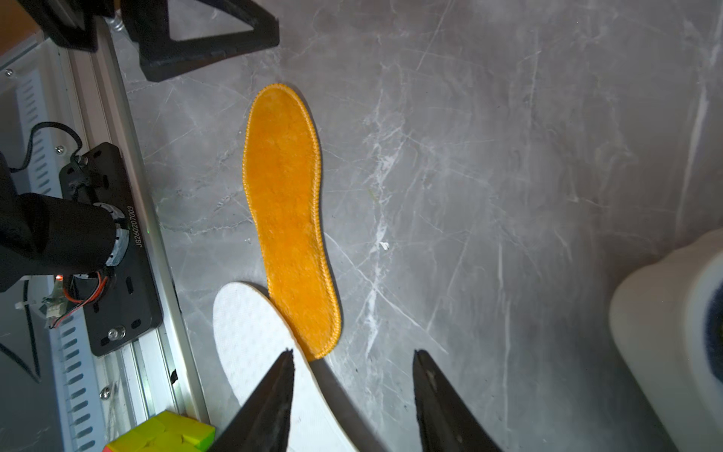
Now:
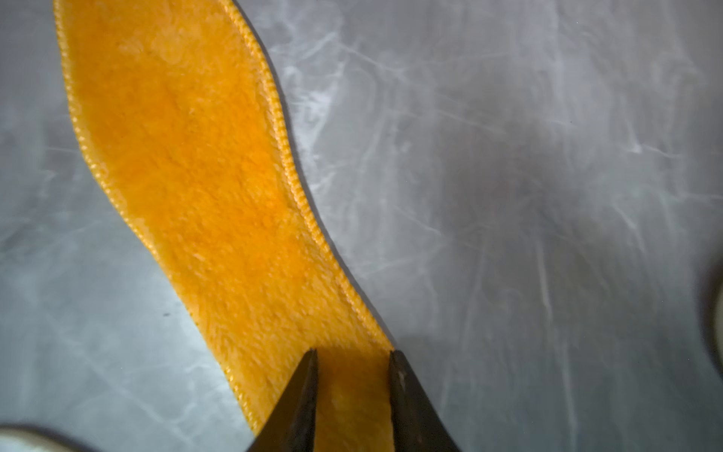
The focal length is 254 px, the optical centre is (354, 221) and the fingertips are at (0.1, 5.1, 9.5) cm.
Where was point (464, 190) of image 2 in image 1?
[459, 211]
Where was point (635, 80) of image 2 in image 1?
[581, 158]
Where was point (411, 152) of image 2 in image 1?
[432, 189]
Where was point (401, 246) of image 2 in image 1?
[421, 235]
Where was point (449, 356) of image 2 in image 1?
[439, 294]
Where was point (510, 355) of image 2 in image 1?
[474, 301]
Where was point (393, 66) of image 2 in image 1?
[428, 145]
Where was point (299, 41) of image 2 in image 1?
[382, 131]
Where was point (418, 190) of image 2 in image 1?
[433, 209]
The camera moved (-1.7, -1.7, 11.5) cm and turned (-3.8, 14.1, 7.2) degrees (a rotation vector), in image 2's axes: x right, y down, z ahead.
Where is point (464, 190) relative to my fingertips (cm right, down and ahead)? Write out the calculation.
Same point in image 1: (459, 211)
Lens distortion: small
Without the rotation = (459, 211) rotated by (3.8, -14.1, -7.2) degrees = (389, 187)
Parallax in x = 389 − 464 = -75 px
Pixels from centre = 389 − 354 = 35 px
Depth = (focal length × move right − pixels from centre × move ahead) / parallax = (254 × (-1.7) − 35 × 11.5) / (-75) = (-431.8 − 402.5) / (-75) = -834.3 / (-75) = 11.1 cm
Right of the camera = (x − centre x) × depth / focal length = (464 − 354) × 11.1 / 254 = 4.8 cm
Down from the camera = (y − centre y) × depth / focal length = (190 − 221) × 11.1 / 254 = -1.4 cm
Offset = (right, down, depth) − fingertips = (4.8, -1.4, 11.1) − (0.1, 5.1, 9.5) = (4.7, -6.5, 1.6) cm
Between the fingers? no
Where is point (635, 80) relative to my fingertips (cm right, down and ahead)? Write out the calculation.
Same point in image 1: (581, 158)
Lens distortion: small
Without the rotation = (581, 158) rotated by (3.8, -14.1, -7.2) degrees = (482, 130)
Parallax in x = 482 − 635 = -153 px
Pixels from centre = 482 − 354 = 128 px
Depth = (focal length × move right − pixels from centre × move ahead) / parallax = (254 × (-1.7) − 128 × 11.5) / (-153) = (-431.8 − 1472) / (-153) = -1903.8 / (-153) = 12.4 cm
Right of the camera ≈ 13.8 cm
Down from the camera ≈ -6.4 cm
Offset = (right, down, depth) − fingertips = (13.8, -6.4, 12.4) − (0.1, 5.1, 9.5) = (13.7, -11.5, 2.9) cm
Between the fingers? no
